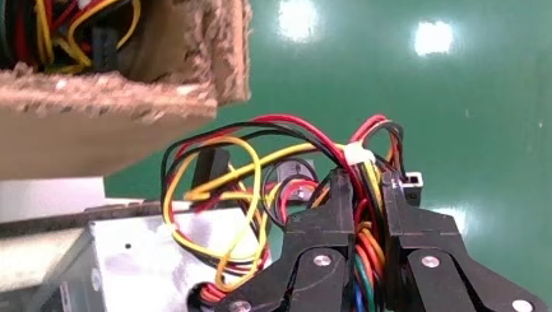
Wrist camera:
How far does the spot at [32, 196] lie from the point of view of this shot? -> Approximately 460 mm.
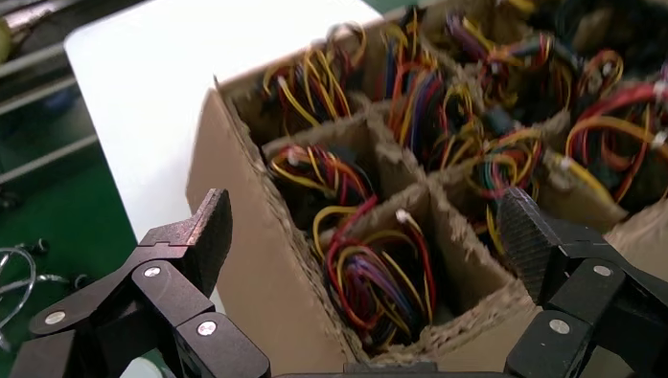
How far does the white table located at [195, 50] lie from the point of view of this shot? -> Approximately 853 mm.
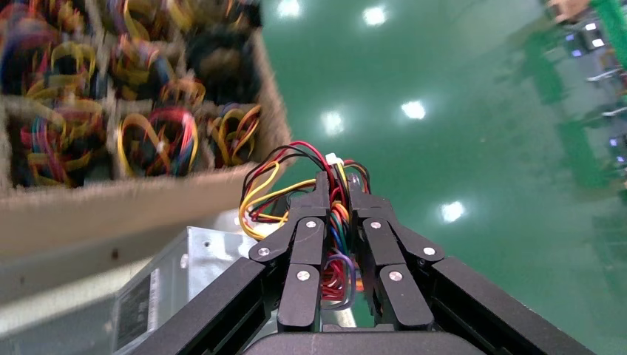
How far does the spot at [77, 319] lie from the point of view of this shot? -> Approximately 341 mm.
